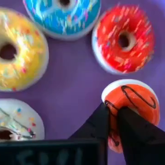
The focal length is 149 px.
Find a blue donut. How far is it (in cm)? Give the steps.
Pixel: (63, 16)
Opposite edges: (32, 20), (96, 20)
Apparent size = 96 − 32 = 64 px
Physical size ≈ 4.5 cm
Depth = focal length × physical size ÷ apparent size = 149 × 4.5 ÷ 64 = 10.5 cm
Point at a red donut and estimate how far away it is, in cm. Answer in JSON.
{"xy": [125, 41], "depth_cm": 12.5}
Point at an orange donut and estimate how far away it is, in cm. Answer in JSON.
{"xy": [133, 106], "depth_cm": 10.0}
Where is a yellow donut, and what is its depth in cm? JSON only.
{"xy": [0, 50], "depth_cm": 10.2}
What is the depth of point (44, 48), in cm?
10.3
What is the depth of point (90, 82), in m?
0.13
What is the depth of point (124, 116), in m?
0.08
